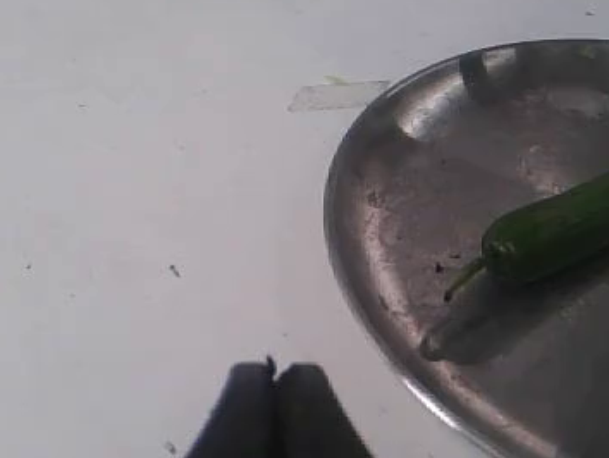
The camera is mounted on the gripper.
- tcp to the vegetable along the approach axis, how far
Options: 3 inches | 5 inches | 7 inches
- 7 inches
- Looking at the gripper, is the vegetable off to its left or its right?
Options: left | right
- right
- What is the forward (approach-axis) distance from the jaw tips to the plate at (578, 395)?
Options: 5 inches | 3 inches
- 5 inches
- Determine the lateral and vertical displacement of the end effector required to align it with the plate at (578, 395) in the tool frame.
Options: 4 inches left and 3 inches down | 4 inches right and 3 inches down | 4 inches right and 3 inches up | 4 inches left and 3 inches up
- 4 inches right and 3 inches down
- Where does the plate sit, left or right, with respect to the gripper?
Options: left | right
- right
